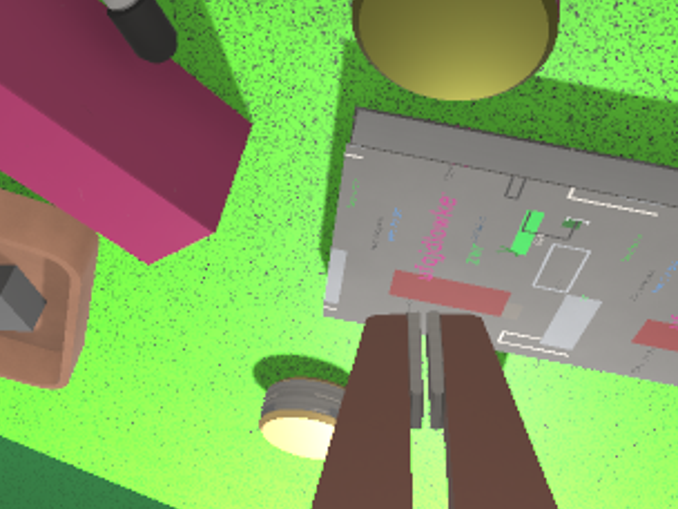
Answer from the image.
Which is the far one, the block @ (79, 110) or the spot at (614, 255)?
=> the spot at (614, 255)
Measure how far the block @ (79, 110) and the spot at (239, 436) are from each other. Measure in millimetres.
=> 499mm
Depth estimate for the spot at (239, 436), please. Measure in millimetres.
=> 807mm
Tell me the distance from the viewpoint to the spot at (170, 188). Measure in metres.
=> 0.391m
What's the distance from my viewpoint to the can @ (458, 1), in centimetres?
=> 31.4cm
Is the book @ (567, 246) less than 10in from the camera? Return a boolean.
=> false
